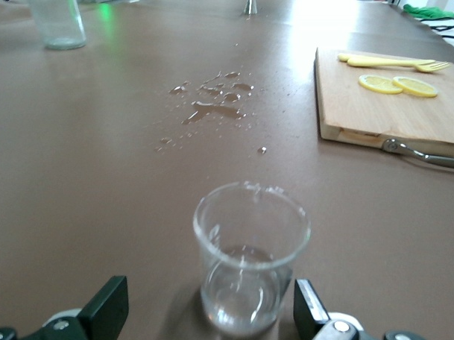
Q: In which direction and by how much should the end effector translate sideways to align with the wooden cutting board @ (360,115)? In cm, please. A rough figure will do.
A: right 15 centimetres
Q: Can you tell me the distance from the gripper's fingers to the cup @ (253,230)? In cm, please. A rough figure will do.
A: around 5 centimetres
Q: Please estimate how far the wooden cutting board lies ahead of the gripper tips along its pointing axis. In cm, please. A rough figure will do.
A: around 15 centimetres
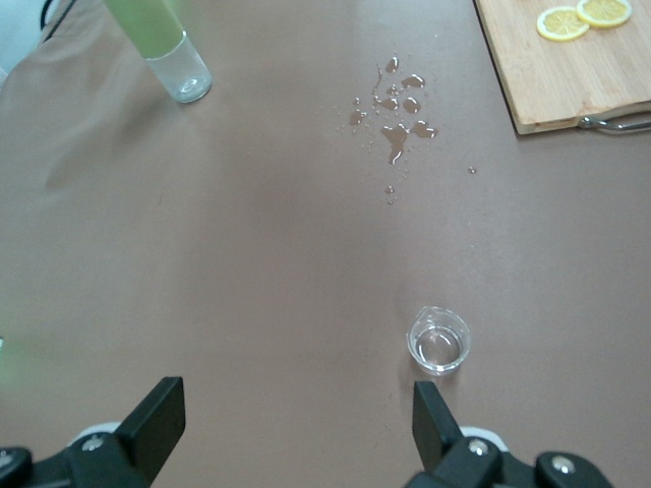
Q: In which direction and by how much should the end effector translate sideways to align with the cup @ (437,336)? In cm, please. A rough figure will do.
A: right 11 centimetres
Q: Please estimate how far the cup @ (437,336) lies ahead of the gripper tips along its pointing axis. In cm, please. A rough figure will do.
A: around 19 centimetres
